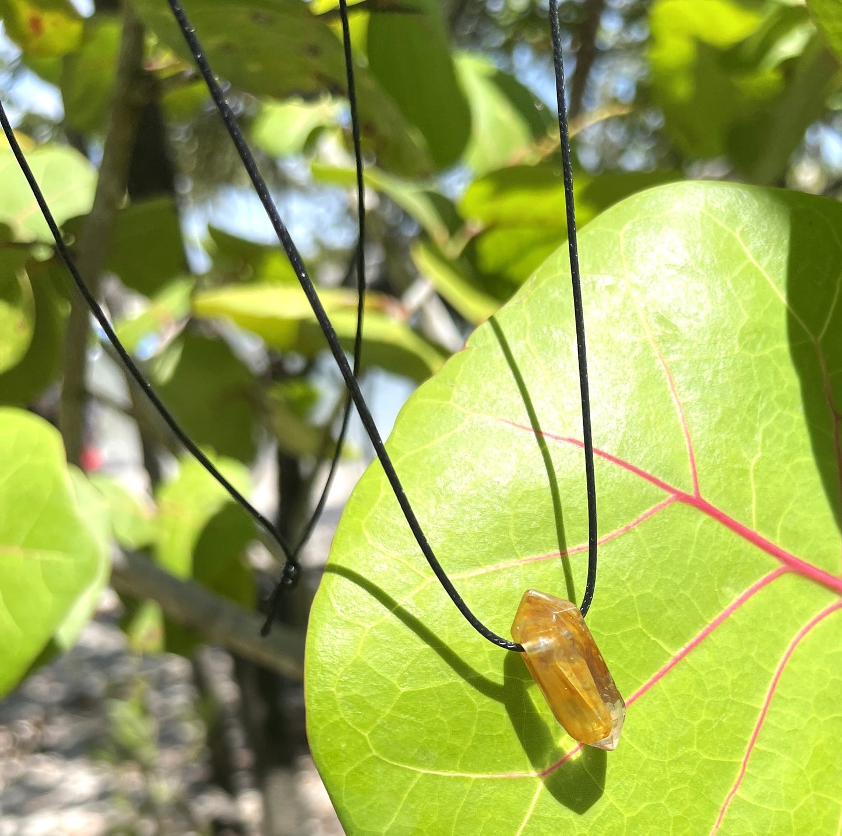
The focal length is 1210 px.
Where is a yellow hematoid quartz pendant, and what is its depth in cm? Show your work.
Position in the image: (569, 669)
Edges: (527, 591), (611, 747)
Apparent size = √((611 − 527)² + (747 − 591)²) = 177 px
True size ≈ 2.9 cm
Depth = focal length × true size / apparent size = 1210 × 2.9 / 177 = 19.8 cm
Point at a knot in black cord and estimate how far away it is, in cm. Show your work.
Position in the image: (278, 590)
Edges: (261, 635), (295, 563)
Apparent size = √((295 − 261)² + (635 − 563)²) = 80 px
True size ≈ 1.5 cm
Depth = focal length × true size / apparent size = 1210 × 1.5 / 80 = 22.7 cm
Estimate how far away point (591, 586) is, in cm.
20.3
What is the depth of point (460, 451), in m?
0.209
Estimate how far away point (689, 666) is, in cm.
20.6
